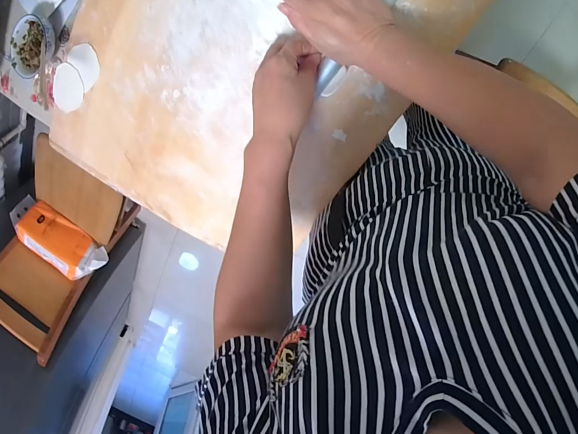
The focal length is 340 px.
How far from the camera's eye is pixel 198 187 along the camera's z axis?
1.758 feet

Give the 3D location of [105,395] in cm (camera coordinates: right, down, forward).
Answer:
(-127.7, 118.6, 179.7)

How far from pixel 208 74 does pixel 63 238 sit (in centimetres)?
100.5

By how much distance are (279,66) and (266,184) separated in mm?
124

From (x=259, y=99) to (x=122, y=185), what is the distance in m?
0.349

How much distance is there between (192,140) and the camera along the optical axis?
0.488 m

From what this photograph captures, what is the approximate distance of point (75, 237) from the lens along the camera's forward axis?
1093 mm

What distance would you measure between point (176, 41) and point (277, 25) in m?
0.145

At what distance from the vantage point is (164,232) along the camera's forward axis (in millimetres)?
1721

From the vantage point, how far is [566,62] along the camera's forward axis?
2.992 ft

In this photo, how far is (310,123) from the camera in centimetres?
45.5

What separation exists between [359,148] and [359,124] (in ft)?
0.114

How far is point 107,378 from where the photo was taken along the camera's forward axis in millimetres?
1870

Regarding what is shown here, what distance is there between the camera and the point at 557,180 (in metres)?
0.180

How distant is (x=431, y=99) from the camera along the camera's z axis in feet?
0.954

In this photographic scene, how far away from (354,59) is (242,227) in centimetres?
21.7

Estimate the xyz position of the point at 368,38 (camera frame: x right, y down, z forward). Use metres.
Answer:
(0.079, -0.189, 0.315)

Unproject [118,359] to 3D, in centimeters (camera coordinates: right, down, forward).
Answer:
(-124.6, 100.3, 203.3)
